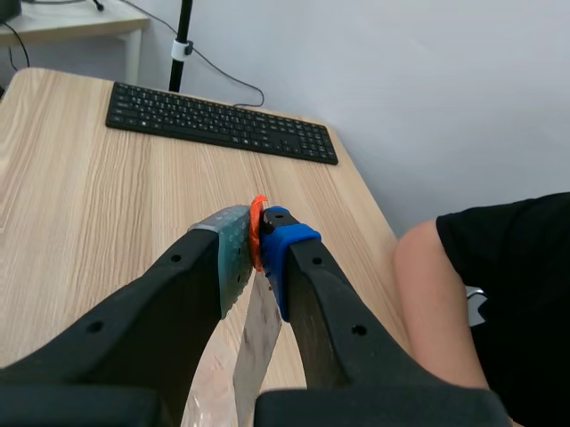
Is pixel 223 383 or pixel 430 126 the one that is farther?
pixel 430 126

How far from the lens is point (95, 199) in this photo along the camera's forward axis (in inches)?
17.17

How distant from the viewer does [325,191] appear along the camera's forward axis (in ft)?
2.036

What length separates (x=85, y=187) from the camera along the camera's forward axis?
0.444 m

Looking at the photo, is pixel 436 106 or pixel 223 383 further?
pixel 436 106

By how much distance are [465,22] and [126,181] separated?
613 millimetres

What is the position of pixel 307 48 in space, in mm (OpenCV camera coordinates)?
(38, -349, 741)

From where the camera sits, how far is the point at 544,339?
0.414 m

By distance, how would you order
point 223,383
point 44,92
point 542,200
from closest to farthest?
point 223,383
point 542,200
point 44,92

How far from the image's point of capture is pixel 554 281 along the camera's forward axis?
0.406m

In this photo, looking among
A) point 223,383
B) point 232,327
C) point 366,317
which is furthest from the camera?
point 232,327

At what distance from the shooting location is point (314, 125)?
74.1 cm

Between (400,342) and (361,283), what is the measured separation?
0.092m

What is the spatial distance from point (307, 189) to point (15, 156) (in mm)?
418

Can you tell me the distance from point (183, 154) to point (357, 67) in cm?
40.3

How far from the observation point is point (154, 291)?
0.240 ft

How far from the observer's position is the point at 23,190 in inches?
16.07

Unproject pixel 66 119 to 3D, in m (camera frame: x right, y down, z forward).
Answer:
(-0.334, -0.138, 0.514)

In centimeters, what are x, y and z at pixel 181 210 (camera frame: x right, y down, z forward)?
(-14.8, -0.2, 47.5)

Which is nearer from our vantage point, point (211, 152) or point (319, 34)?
point (211, 152)

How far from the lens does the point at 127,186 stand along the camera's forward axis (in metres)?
0.471

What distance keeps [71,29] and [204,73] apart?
0.292 meters

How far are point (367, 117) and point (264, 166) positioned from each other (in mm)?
288
